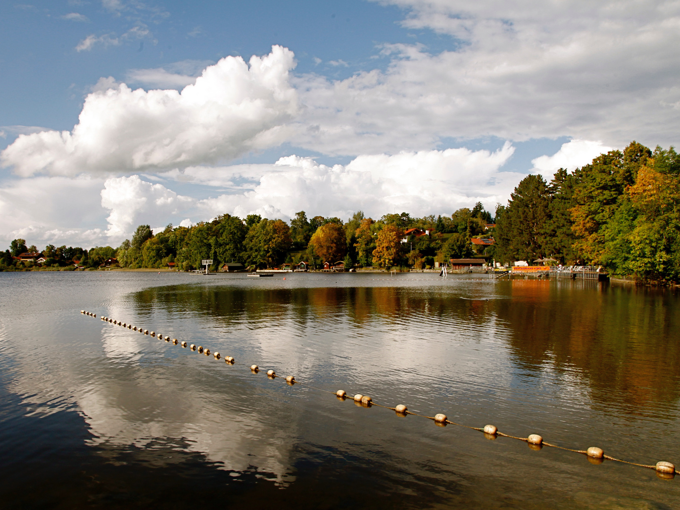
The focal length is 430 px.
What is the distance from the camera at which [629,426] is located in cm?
971

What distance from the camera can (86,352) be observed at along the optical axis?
18.4 meters

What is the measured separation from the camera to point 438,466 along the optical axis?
319 inches

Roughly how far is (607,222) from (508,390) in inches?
2297

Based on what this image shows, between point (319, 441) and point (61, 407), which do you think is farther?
point (61, 407)

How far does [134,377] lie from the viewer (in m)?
14.3

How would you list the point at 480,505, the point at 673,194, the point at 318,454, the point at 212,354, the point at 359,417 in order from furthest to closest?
the point at 673,194 > the point at 212,354 > the point at 359,417 > the point at 318,454 > the point at 480,505

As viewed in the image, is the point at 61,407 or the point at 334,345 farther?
the point at 334,345

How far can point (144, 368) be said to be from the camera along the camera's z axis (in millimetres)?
15593

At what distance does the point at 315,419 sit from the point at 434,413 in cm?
296

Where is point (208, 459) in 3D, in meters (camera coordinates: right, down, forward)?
(-2.60, 4.02, 8.54)

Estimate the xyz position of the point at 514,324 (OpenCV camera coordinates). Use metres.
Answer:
(10.03, 3.98, 24.75)

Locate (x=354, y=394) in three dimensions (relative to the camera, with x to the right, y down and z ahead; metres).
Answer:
(0.43, 3.99, 12.40)

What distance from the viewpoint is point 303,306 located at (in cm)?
3616

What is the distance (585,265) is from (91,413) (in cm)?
8296

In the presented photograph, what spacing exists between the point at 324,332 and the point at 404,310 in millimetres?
11405

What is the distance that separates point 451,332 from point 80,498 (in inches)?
705

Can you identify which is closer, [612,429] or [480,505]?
[480,505]

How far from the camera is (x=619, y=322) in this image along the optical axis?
79.4 ft

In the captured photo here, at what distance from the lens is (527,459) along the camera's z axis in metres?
8.31

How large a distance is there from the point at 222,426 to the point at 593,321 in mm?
22817

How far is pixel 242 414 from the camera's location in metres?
10.8

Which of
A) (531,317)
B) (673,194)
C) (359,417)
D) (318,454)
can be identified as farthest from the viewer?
(673,194)
